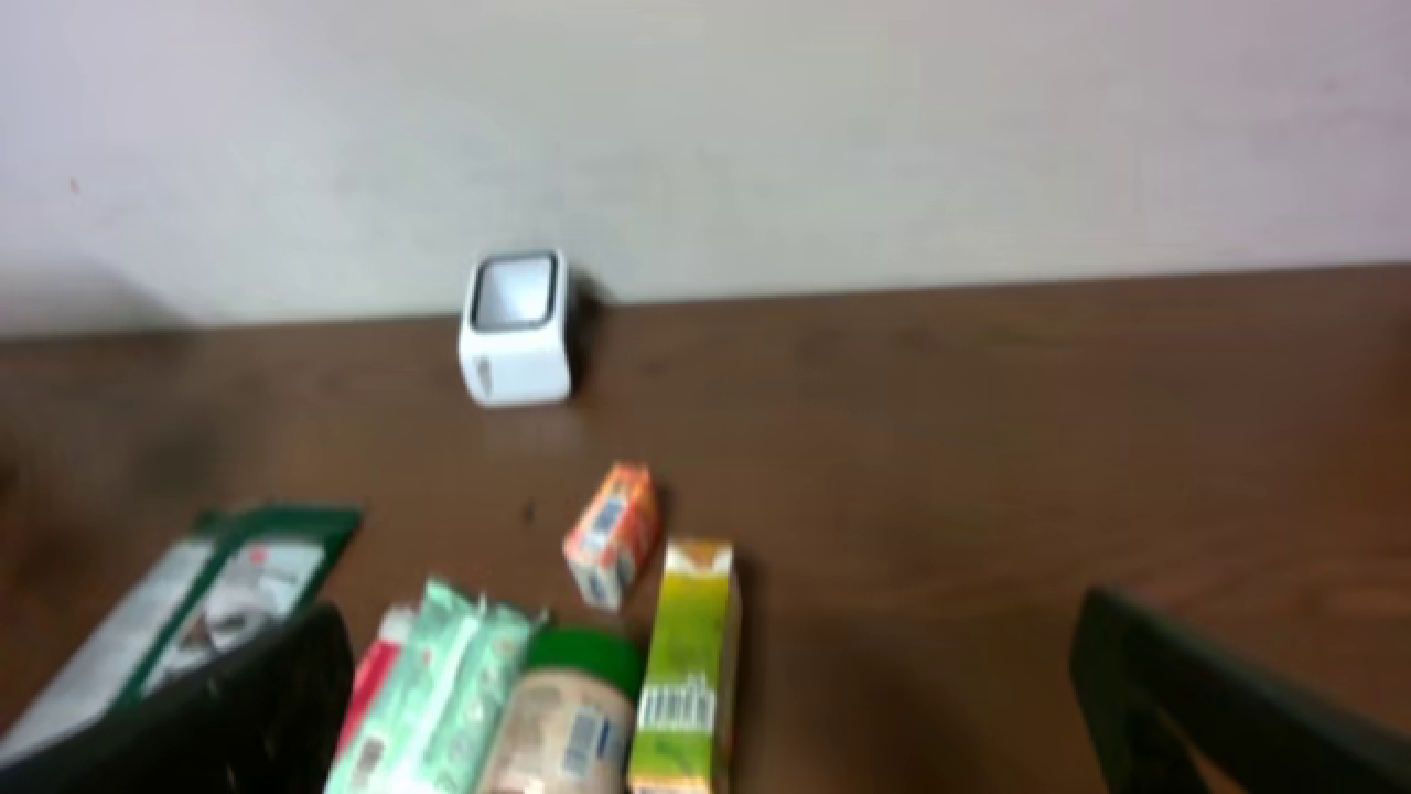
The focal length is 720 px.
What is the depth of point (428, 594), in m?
0.44
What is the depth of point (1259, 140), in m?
0.56
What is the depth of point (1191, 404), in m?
0.52
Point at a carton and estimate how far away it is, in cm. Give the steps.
Location: (684, 724)
Endpoints: (649, 663), (732, 674)
Apparent span = √((732 - 649)² + (674 - 663)²) = 84 px
Physical span ≈ 4.1 cm
Distance = focal length · physical span / apparent span = 720 · 4.1 / 84 = 35.1 cm
